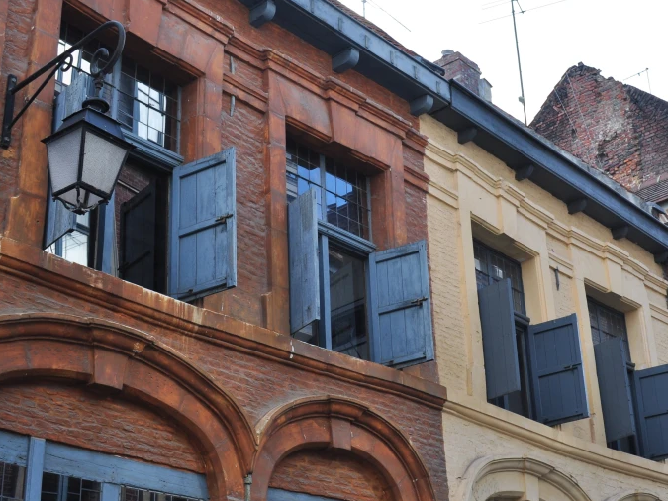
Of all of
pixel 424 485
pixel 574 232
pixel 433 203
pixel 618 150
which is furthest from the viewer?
pixel 618 150

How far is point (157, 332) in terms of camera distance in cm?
907

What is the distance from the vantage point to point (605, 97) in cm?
2443

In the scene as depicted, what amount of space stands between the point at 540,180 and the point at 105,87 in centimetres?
738

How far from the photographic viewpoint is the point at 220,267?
9.34 m

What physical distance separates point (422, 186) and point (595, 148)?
12321mm

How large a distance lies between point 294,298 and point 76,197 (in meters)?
3.38

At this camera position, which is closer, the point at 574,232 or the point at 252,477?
the point at 252,477

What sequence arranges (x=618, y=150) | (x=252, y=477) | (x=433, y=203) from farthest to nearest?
(x=618, y=150)
(x=433, y=203)
(x=252, y=477)

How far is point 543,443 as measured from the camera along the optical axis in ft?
43.4

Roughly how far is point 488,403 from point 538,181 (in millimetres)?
3999

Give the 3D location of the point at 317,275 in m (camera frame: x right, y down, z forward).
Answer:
(-0.16, 0.24, 10.37)

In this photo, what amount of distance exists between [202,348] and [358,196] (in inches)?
148

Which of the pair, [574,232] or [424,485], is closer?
[424,485]

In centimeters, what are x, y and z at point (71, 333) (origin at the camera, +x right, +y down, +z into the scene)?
(-200, 63, 830)

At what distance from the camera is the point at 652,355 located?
16605mm

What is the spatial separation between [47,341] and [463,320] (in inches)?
237

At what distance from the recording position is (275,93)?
11.5 m

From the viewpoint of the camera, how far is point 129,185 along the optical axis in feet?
32.7

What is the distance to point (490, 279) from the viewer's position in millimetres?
14257

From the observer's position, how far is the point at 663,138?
2349cm

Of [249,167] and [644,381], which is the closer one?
[249,167]

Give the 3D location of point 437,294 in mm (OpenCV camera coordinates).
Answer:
(1214, 515, 12713)
